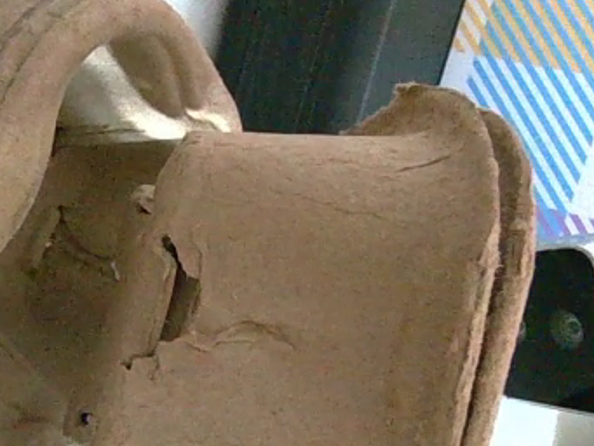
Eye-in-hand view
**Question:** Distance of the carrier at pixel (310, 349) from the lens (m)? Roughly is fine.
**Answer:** 0.10

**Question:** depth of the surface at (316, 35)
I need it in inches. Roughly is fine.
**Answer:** 11

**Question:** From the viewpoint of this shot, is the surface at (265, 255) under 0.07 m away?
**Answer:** no

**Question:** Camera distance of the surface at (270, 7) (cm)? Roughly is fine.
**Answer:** 28

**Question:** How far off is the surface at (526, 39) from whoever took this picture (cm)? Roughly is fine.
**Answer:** 49

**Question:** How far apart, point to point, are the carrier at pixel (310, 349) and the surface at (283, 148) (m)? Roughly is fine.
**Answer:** 0.03

